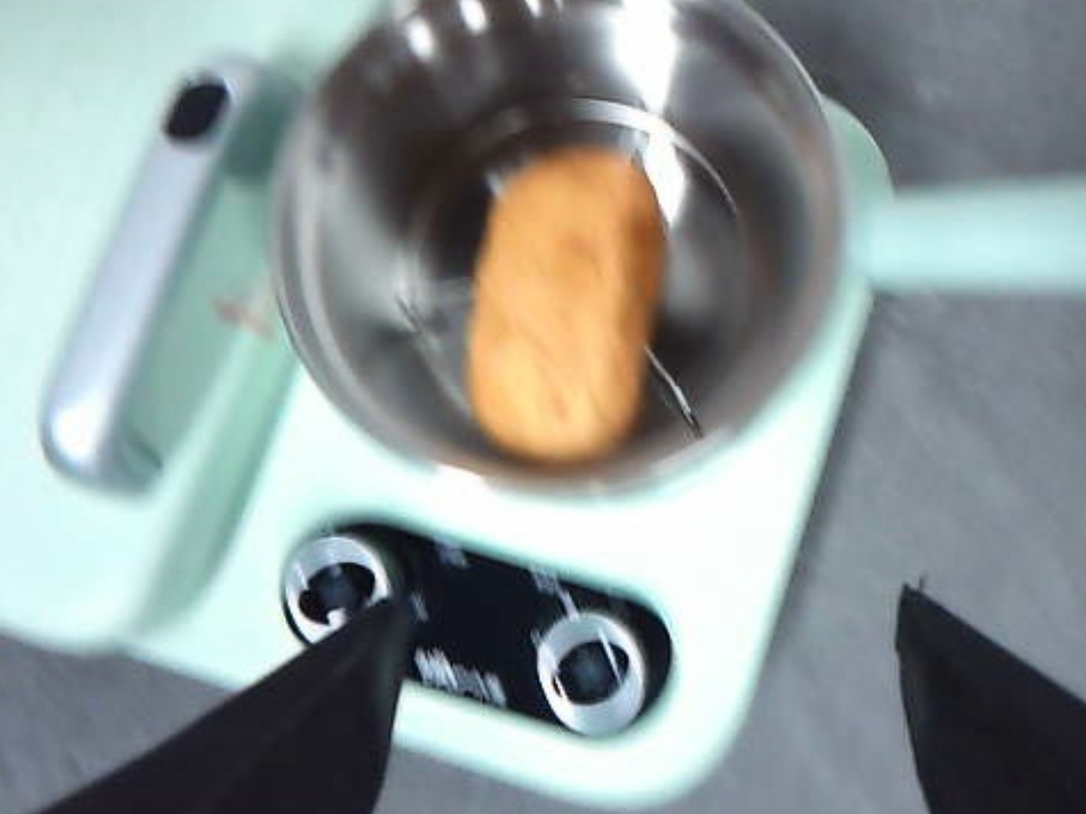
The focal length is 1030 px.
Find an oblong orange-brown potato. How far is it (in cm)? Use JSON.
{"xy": [568, 270], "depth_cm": 27.3}
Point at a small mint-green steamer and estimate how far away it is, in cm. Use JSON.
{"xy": [56, 10], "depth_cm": 34.2}
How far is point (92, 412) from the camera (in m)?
0.289
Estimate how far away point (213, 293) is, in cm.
32.3
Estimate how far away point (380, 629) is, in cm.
11.3
